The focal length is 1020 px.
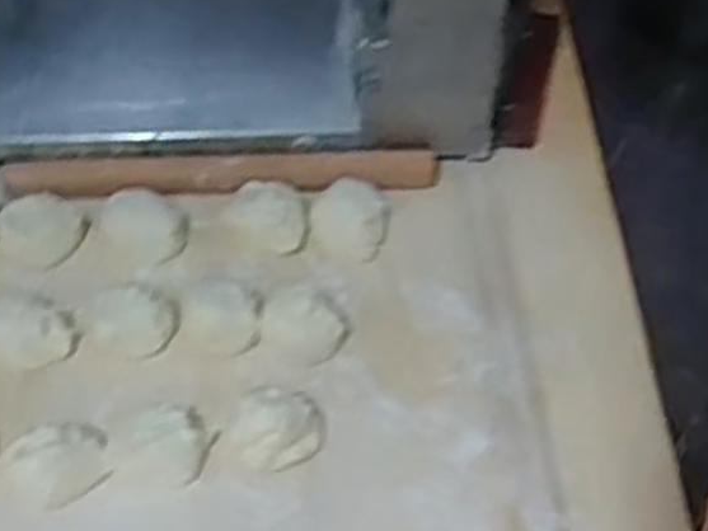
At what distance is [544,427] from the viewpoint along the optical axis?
61.7cm

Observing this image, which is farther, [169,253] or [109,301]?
[169,253]

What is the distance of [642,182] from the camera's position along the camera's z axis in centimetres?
177.5

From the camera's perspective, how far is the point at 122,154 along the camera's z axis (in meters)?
0.724

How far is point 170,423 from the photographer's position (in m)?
0.588

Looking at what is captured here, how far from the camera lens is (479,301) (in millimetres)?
678

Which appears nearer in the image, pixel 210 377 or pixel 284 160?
pixel 210 377

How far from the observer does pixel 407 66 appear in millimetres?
676

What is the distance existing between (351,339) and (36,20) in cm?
33.2

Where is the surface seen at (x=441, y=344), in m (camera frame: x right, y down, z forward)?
(0.057, 0.052, 0.659)

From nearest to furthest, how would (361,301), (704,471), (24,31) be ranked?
(361,301) < (24,31) < (704,471)

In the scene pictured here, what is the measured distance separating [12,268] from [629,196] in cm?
130.5

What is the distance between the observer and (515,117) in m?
0.786

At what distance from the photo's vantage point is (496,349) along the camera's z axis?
652 mm

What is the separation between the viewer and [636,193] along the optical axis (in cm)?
177.8

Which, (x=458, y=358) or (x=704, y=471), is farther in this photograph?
(x=704, y=471)

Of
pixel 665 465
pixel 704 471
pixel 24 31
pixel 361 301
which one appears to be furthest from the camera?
pixel 704 471

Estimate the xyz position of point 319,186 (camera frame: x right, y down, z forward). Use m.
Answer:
(-0.025, -0.057, 0.735)

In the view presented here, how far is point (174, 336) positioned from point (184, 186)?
0.422 ft

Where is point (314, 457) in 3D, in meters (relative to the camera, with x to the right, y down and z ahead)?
(-0.023, 0.115, 0.602)

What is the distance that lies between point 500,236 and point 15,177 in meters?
0.349

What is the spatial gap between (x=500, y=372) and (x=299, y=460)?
14.1 cm

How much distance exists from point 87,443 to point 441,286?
9.88 inches
